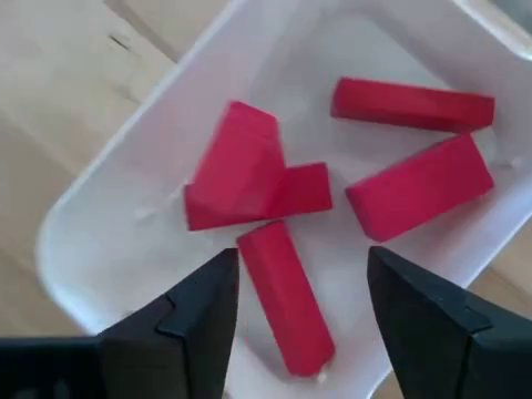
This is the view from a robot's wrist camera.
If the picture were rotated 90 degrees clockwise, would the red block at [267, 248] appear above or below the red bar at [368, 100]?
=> above
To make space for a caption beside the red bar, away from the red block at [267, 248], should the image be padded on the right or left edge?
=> right
